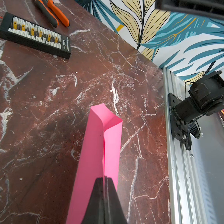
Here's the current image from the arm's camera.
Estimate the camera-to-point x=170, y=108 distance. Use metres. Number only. 0.454
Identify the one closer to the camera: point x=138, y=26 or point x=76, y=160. point x=76, y=160
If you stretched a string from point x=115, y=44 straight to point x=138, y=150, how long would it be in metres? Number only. 0.409
